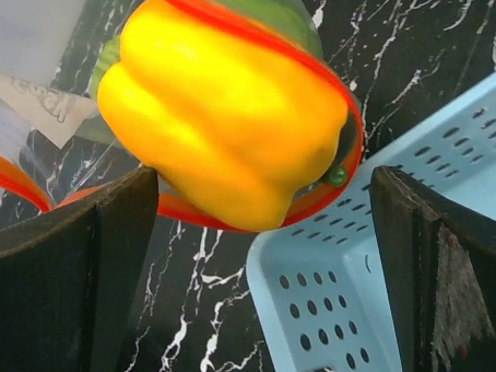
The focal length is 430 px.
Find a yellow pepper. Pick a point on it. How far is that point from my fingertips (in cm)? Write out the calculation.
Where the fingertips would meet: at (264, 174), depth ≈ 14.9 cm
Yellow pepper: at (237, 124), depth ≈ 12.7 cm
Forward = object depth - fingertip depth = 12.7 - 14.9 = -2.2 cm
Right of the fingertips ≈ -0.7 cm
Down from the fingertips ≈ -1.7 cm
Straight-line distance = sqrt(forward^2 + right^2 + down^2) = sqrt((-2.2)^2 + (-0.7)^2 + (-1.7)^2) = 2.9 cm
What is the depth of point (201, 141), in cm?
13.3
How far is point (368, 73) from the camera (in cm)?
30.1
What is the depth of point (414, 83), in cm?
28.0
